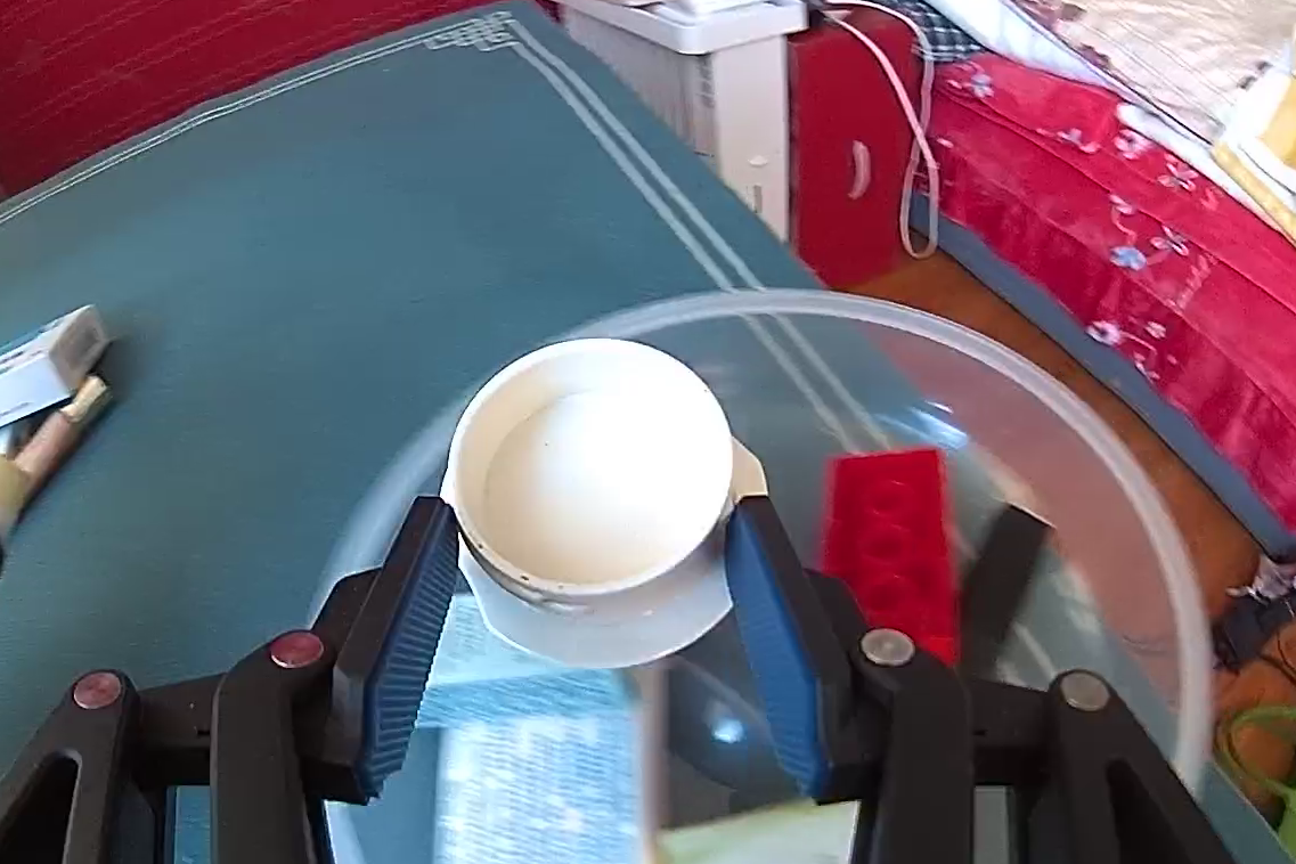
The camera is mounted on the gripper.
[INFO] the round white jar at pixel (592,470) grasp width: 4.9 centimetres
[INFO] the round white jar at pixel (592,470) camera distance: 12.1 centimetres
[INFO] the round white jar at pixel (592,470) ↔ the red brick at pixel (893,536) distance: 8.5 centimetres
